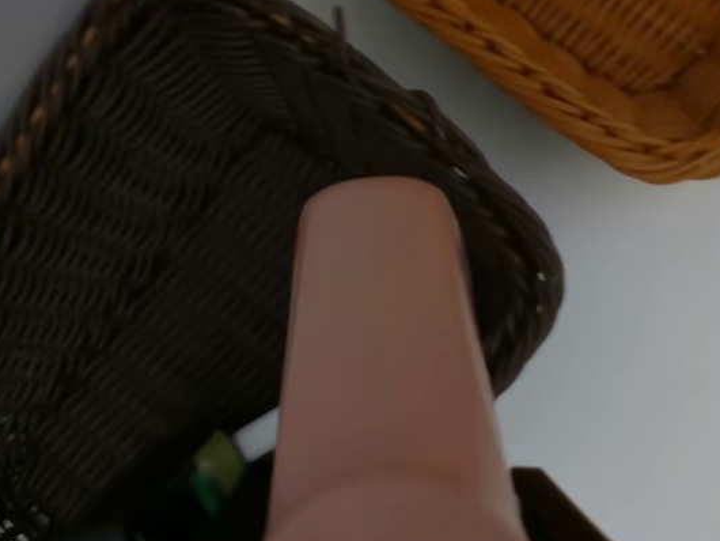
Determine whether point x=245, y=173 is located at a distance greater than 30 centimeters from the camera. Yes.
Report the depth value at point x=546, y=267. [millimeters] 278 millimeters.
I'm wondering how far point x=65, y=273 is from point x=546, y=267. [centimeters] 23.0 centimeters.
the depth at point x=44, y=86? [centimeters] 34.1 centimeters.
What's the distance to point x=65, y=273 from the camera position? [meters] 0.390 meters.
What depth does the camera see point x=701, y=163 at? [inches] 11.6 inches.
